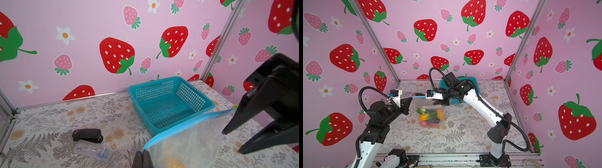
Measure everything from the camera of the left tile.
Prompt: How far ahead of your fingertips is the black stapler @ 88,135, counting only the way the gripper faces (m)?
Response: 0.243 metres

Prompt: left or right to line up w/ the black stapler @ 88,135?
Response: Left

